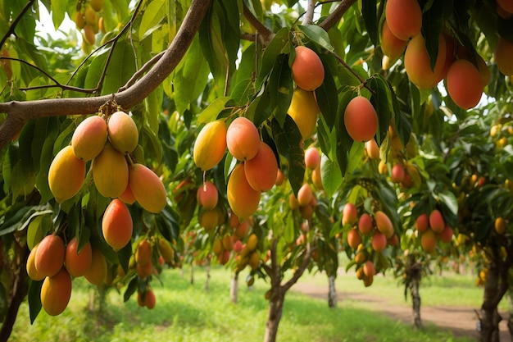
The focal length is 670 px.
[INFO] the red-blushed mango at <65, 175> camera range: 127 cm
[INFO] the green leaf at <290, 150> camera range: 132 cm
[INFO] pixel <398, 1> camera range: 125 cm
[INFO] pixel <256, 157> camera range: 127 cm
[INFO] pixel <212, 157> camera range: 131 cm
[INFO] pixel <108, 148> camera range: 127 cm
